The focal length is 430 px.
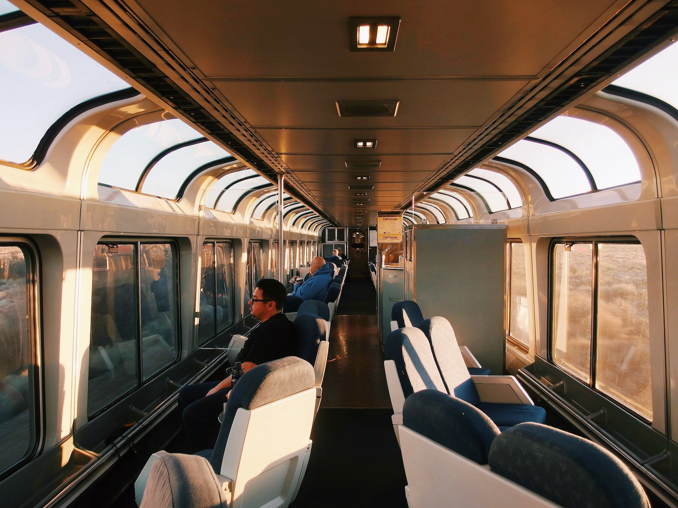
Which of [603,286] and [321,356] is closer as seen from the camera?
[321,356]

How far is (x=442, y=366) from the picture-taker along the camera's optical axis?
3527mm

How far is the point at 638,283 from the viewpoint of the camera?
3.94 meters

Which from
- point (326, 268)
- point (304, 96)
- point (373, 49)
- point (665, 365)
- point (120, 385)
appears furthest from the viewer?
point (326, 268)

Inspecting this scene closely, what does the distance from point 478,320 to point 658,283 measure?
237cm

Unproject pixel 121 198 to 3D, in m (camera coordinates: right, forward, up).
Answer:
(-2.07, 4.05, 0.52)

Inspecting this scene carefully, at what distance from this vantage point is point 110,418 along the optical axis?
3.90 metres

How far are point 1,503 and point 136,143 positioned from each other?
308cm

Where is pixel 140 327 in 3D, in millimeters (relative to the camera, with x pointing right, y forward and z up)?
(-2189, 4723, -811)

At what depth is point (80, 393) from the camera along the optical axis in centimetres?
340

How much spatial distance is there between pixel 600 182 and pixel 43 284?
509cm

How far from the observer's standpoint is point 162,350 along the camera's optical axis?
18.1 ft

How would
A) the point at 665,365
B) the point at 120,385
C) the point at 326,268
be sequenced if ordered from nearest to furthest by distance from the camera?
1. the point at 665,365
2. the point at 120,385
3. the point at 326,268

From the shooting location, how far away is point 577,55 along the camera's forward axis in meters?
1.95

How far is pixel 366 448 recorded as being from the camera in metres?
3.96

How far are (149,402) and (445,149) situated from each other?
13.7ft

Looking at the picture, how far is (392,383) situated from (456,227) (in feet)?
9.92

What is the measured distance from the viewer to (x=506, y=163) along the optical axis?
576cm

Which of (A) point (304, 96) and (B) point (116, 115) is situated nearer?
(A) point (304, 96)

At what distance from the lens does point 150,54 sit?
194 cm

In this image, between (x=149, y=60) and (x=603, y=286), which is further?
(x=603, y=286)

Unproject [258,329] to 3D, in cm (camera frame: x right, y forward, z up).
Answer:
(-71, 376, -66)

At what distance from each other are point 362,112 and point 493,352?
155 inches
